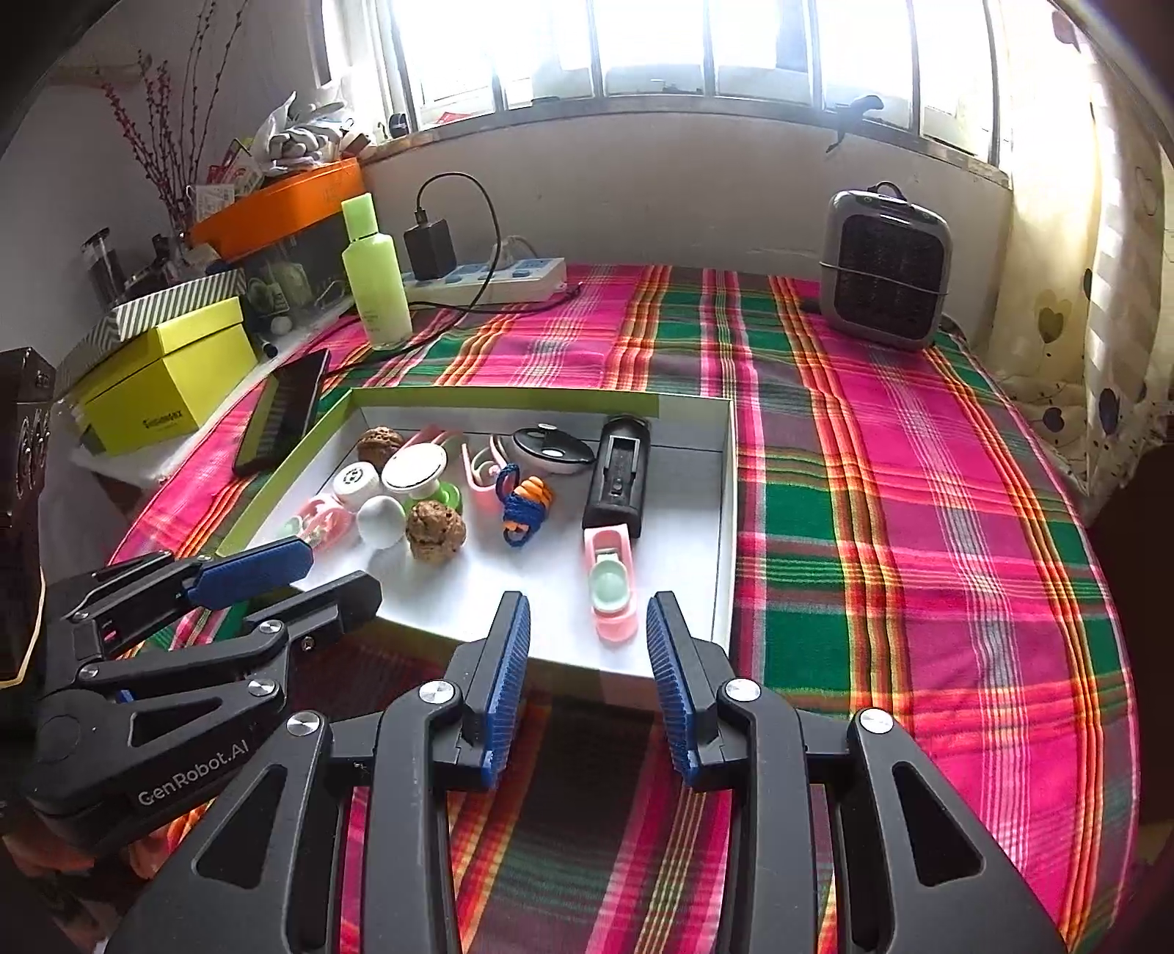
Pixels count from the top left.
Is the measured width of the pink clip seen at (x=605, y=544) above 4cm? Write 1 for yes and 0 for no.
0
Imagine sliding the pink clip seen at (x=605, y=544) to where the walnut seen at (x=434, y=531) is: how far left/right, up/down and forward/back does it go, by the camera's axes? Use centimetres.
left 7.4cm, up 0.5cm, forward 0.2cm
